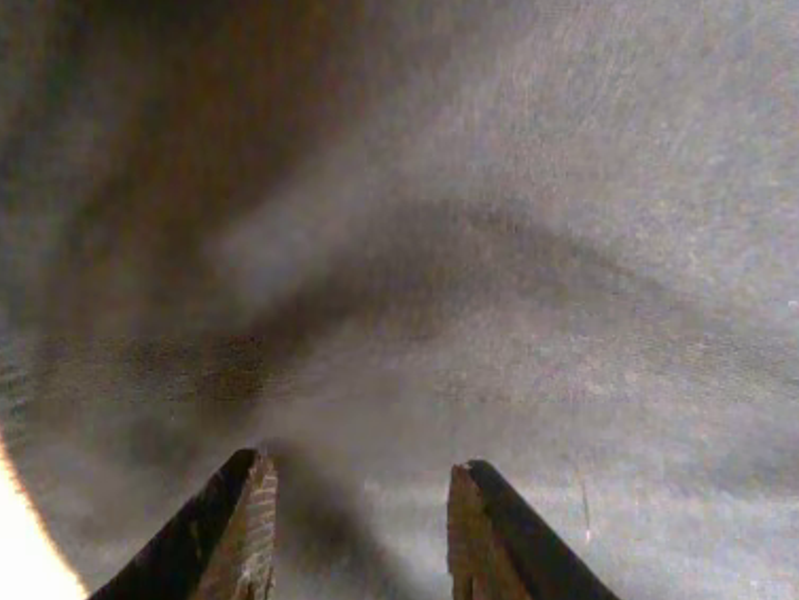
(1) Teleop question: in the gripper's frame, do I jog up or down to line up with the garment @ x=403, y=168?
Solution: Up.
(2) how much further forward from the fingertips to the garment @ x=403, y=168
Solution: 3.6cm.
